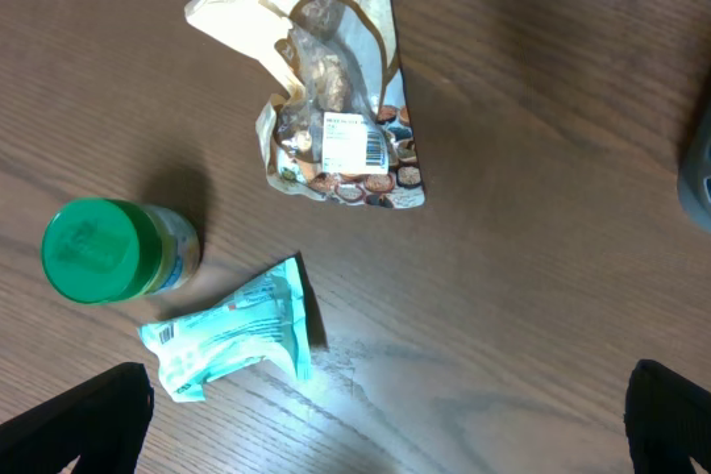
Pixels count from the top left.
### What are the camera-frame x, y, z coordinates of the green-lidded jar, in cm? The axes are x right, y down, z forward.
(-14.0, 0.9, 25.5)

### position of the green packet wrt camera, x right, y down, z forward, units cm?
(-7.0, 6.2, 28.7)

